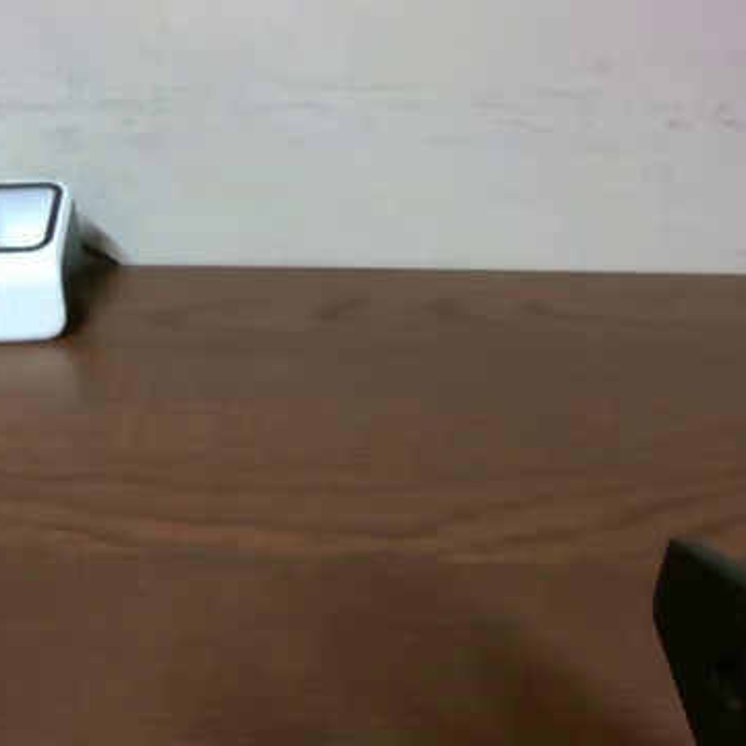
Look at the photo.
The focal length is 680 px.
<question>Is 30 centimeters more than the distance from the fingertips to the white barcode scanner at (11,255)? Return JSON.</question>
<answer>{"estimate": false}</answer>
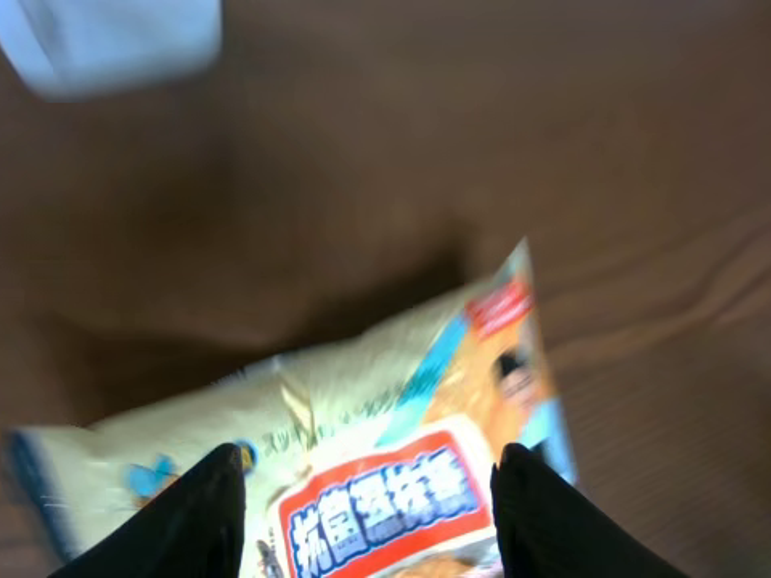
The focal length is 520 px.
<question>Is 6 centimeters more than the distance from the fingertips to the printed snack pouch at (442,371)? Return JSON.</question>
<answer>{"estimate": false}</answer>
